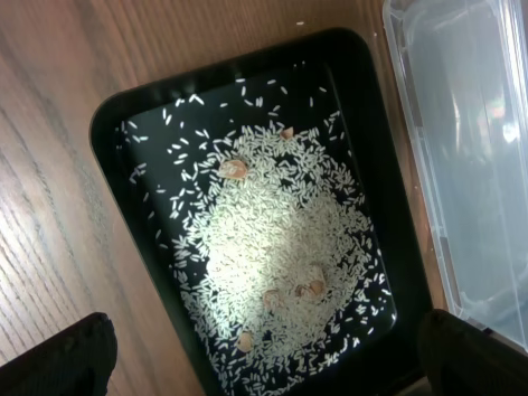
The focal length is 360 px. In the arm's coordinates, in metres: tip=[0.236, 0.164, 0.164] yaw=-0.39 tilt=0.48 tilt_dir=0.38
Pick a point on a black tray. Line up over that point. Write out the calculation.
Black tray: pixel (375, 369)
Going straight down, the gripper lands at: (178, 219)
Error right in the image ≈ 0.168 m
Error up in the image ≈ -0.144 m
Image right, in the arm's axes = (cos(yaw), sin(yaw)) = (cos(-0.39), sin(-0.39)) = (0.925, -0.380)
Image up, in the arm's axes = (-sin(yaw), cos(yaw)) = (0.380, 0.925)
Move = error right × image right + error up × image up = 0.168 × (0.925, -0.380) + (-0.144) × (0.380, 0.925) = (0.101, -0.197) m
New position = tip + move = (0.236, 0.164) + (0.101, -0.197) = (0.337, -0.033) m
Length of the move = √(0.101² + (-0.197)²) = 0.221 m
Already lined up (within 0.02 m)? 0.221 ≥ 0.02, so no
